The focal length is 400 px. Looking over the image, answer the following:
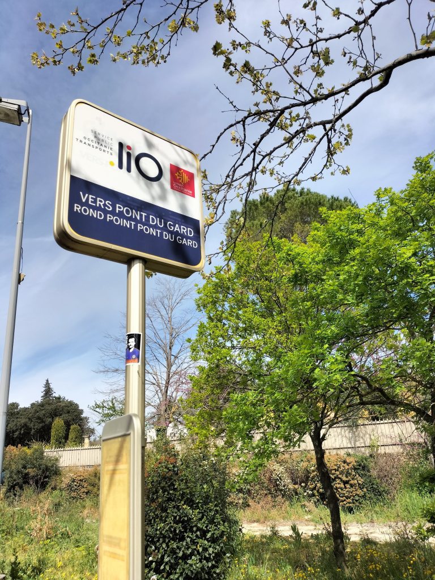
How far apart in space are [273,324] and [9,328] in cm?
521

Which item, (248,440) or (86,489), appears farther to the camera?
(86,489)

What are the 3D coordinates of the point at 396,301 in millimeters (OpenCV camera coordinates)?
(2338, 144, 5246)

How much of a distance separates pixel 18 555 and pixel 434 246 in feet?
29.5

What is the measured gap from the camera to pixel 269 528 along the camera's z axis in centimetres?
1092

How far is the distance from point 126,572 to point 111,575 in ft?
0.38

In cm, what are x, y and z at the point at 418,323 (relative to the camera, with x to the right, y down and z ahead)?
(272, 46, 544)

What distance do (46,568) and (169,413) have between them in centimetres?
1250

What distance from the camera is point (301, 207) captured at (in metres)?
20.7

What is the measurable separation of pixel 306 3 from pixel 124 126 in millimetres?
2402

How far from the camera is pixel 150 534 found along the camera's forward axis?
6.36m

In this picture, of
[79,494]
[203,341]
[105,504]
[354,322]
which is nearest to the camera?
[105,504]

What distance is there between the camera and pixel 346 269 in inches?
240

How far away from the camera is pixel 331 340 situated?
231 inches

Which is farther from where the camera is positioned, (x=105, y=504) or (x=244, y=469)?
(x=244, y=469)

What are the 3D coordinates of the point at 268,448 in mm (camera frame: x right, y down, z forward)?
(825, 2575, 6543)

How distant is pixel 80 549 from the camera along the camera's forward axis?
7562mm

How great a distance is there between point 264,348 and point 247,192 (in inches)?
189

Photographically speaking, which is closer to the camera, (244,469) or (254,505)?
(244,469)

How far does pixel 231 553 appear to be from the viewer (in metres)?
6.94

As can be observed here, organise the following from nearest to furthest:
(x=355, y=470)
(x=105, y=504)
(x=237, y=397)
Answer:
(x=105, y=504), (x=237, y=397), (x=355, y=470)

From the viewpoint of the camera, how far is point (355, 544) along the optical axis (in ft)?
26.9

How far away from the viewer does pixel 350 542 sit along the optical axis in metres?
8.41
